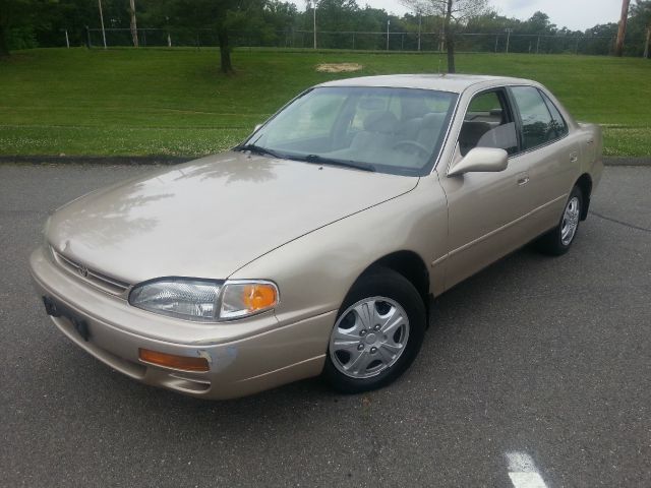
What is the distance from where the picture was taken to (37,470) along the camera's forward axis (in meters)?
2.35

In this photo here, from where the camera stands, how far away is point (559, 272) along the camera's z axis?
4.55 metres

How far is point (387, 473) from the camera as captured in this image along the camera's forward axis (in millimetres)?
2348

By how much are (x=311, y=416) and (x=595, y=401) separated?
56.7 inches

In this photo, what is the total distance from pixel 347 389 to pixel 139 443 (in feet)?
3.30

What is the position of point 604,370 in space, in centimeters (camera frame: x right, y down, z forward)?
(156, 71, 312)

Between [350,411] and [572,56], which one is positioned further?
[572,56]

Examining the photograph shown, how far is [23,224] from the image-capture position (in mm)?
5664

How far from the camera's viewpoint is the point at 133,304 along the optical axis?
235 cm

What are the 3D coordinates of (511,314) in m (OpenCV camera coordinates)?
(1.27, 0.48, 3.81)

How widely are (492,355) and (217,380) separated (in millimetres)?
1759

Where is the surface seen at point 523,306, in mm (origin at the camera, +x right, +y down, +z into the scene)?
(1393, 440, 3938)

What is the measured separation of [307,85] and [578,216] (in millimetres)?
24638

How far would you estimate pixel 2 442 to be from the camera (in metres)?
2.51

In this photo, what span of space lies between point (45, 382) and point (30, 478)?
2.47ft

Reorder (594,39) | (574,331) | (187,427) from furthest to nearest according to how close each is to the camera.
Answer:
(594,39) → (574,331) → (187,427)

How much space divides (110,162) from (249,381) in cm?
764

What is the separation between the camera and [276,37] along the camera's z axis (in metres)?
28.6

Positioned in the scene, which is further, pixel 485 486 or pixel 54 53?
pixel 54 53

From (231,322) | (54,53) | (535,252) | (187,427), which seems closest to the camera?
(231,322)

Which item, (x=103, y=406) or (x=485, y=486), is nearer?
(x=485, y=486)

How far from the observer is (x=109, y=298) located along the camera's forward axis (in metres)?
2.43

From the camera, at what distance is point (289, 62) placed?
3409 cm
